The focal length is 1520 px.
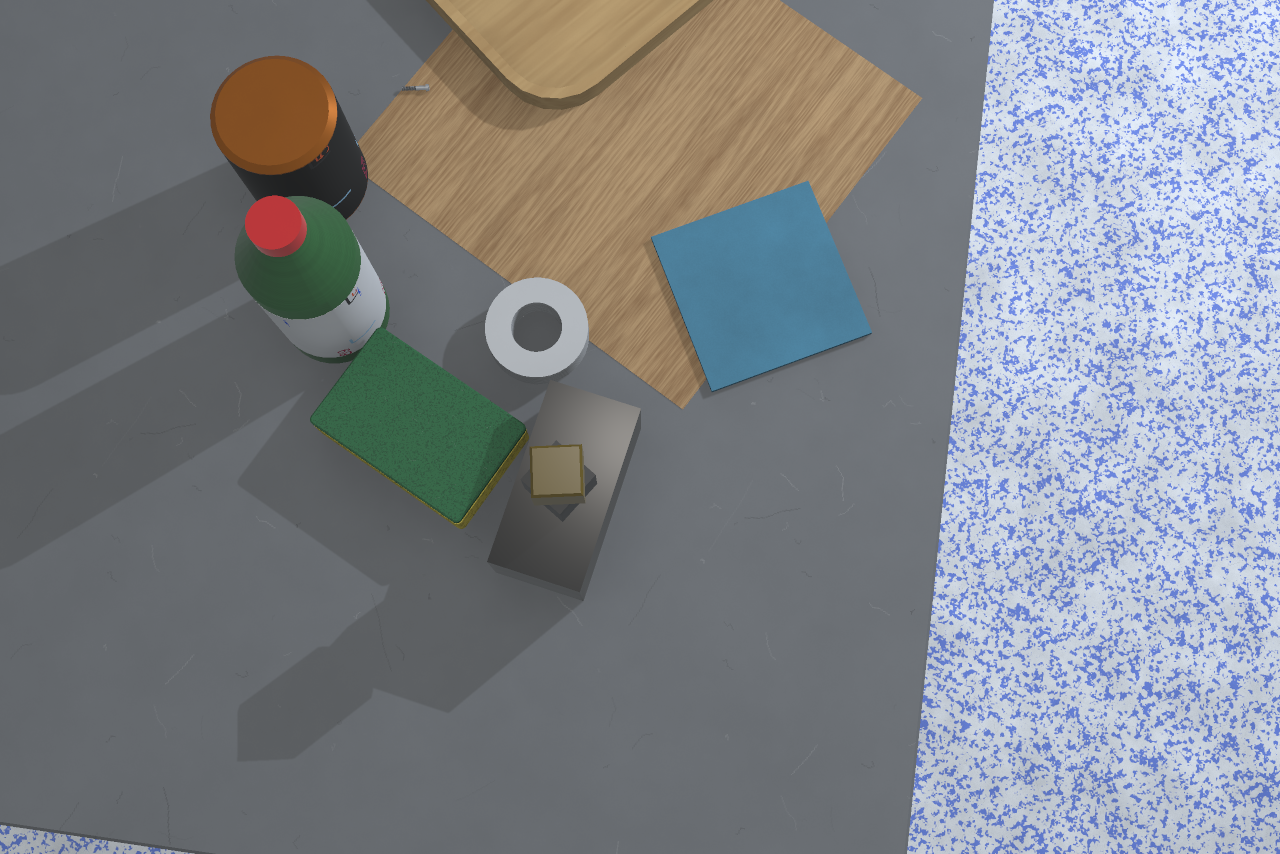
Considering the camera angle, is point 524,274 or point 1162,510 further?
point 1162,510

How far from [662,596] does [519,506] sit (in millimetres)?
111

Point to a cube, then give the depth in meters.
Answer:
(557, 474), 0.832 meters

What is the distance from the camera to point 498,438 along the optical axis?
0.92 metres

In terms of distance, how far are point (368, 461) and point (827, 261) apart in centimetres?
31.6

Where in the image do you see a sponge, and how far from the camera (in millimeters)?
(420,427), 923 millimeters

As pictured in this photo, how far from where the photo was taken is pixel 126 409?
3.143 feet

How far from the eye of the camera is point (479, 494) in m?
0.92

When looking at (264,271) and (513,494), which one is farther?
(513,494)

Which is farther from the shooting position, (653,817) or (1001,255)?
(1001,255)

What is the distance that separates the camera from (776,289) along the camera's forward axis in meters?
0.97

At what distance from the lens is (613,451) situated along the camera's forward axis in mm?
895

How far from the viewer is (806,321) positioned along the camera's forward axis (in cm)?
96.4

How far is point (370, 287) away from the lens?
0.90 metres

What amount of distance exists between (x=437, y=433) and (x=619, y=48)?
0.29 m

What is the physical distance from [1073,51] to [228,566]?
1.22 metres

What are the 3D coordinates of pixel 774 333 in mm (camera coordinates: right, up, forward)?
(85, 59, 963)

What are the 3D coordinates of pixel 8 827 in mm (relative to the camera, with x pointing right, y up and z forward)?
(-652, -413, 1569)

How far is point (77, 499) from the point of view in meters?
0.95
